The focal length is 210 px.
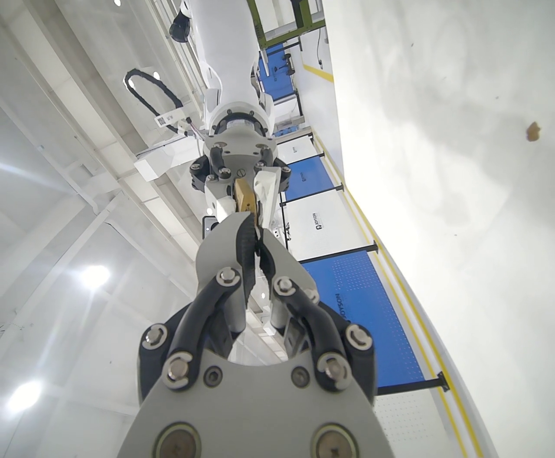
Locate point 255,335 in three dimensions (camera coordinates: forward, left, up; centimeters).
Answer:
(538.7, 17.9, -272.1)

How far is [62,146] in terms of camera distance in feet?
9.503

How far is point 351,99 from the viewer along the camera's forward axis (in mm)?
485

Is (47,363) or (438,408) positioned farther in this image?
(47,363)

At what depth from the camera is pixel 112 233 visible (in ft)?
10.765

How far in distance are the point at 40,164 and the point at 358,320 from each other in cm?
429.9

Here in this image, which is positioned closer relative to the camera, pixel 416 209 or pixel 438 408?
pixel 416 209

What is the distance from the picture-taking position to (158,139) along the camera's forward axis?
14.842 ft

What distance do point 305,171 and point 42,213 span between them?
13.952 ft

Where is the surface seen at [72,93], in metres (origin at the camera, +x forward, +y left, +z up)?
(2.922, 2.938, 2.135)

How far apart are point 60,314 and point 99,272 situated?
0.710 meters

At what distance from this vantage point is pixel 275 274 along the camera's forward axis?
0.096m

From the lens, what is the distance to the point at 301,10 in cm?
123.5

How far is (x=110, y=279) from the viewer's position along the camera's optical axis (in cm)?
309.3

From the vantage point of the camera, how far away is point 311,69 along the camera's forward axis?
3.502 metres

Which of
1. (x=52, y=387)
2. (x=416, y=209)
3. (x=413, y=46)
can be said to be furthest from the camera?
(x=52, y=387)

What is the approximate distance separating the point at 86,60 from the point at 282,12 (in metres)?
3.591

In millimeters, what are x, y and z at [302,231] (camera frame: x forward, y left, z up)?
(3127, -601, -9)

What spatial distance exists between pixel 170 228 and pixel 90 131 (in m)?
2.174

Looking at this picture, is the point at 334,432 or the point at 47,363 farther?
the point at 47,363

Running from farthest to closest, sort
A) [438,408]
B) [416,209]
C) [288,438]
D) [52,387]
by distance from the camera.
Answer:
[52,387] → [438,408] → [416,209] → [288,438]

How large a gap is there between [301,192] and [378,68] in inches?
140.13

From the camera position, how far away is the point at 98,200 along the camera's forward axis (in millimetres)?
3229
